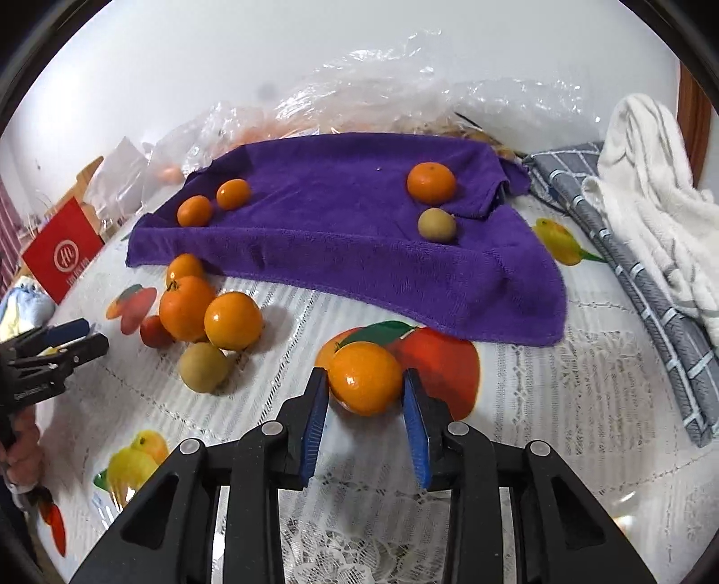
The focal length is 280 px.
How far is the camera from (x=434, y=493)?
93mm

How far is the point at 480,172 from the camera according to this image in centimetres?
21.4

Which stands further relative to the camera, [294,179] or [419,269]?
[294,179]

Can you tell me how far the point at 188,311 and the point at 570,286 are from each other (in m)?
0.247

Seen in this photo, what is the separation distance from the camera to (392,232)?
7.58 inches

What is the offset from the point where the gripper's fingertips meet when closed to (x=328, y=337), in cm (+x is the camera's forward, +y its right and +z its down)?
(2.0, -2.1, -1.9)

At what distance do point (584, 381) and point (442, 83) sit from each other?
0.337m

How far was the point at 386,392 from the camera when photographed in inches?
4.12

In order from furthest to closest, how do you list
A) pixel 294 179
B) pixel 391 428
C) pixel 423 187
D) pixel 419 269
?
pixel 294 179
pixel 423 187
pixel 419 269
pixel 391 428

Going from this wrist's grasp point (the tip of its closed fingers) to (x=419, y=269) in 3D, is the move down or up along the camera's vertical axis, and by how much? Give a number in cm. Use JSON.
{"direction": "up", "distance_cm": 5.5}

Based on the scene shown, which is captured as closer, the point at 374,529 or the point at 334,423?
the point at 374,529

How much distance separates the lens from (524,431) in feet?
0.338

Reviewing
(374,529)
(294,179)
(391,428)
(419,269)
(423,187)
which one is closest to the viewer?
(374,529)

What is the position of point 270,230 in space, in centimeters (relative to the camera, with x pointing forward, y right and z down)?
(15.8, -5.8, -4.6)

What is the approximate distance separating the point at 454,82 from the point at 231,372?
1.163ft

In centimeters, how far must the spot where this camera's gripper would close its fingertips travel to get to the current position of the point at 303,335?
4.7

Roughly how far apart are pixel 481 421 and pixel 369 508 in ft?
0.205

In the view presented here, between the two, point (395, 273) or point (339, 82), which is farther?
point (339, 82)

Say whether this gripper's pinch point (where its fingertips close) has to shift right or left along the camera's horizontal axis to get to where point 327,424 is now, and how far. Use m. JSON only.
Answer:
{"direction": "left", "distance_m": 0.019}

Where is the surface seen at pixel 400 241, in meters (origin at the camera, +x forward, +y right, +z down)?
(0.137, 0.018, -0.033)

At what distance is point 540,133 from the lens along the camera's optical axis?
0.779 feet

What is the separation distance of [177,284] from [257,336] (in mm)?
62

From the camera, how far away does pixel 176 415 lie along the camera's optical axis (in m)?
0.122

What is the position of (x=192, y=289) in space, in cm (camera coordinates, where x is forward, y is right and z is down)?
(14.1, -10.3, -0.9)

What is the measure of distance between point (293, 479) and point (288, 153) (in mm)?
353

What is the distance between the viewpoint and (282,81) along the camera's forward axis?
0.331m

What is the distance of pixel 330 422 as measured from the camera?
119 mm
